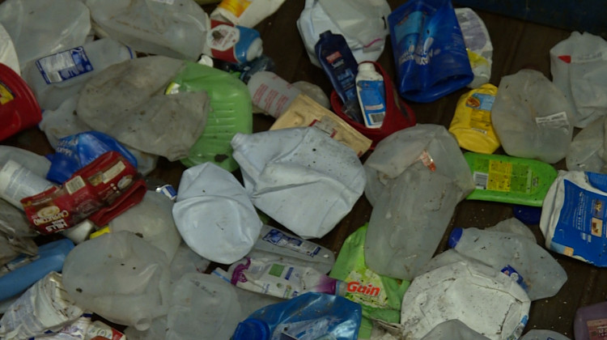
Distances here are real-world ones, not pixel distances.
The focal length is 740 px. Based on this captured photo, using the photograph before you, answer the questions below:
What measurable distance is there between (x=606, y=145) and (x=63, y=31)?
167cm

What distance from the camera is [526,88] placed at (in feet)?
7.44

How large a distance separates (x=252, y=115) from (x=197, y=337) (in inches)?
27.1

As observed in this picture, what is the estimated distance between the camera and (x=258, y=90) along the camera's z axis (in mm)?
2256

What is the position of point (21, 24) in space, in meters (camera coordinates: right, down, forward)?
(-0.87, -0.45, 2.29)

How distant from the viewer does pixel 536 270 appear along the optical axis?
6.79 feet

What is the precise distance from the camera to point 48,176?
6.79 ft

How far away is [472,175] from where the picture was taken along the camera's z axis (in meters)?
2.19

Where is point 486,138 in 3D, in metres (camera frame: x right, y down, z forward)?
(0.55, -0.10, 2.25)

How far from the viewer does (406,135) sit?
2172 millimetres

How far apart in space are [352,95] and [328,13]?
0.30 metres

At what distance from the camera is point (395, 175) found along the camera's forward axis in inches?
83.9

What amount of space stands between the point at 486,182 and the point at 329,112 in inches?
19.9

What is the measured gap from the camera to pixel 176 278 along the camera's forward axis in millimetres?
2049

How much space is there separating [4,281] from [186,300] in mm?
476

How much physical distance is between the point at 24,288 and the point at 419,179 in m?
1.11

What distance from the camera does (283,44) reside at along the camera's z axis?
2.44 metres

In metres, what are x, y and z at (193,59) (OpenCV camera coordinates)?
(-0.35, -0.35, 2.33)
